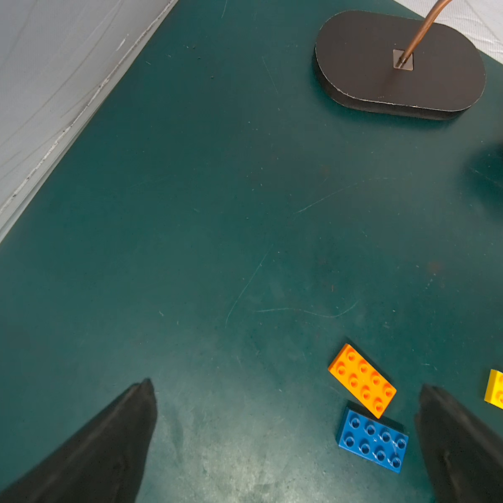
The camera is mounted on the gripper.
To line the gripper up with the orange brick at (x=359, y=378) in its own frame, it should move 7.2cm right and 15.2cm down.
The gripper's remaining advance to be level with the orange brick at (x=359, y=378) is 13.5cm.
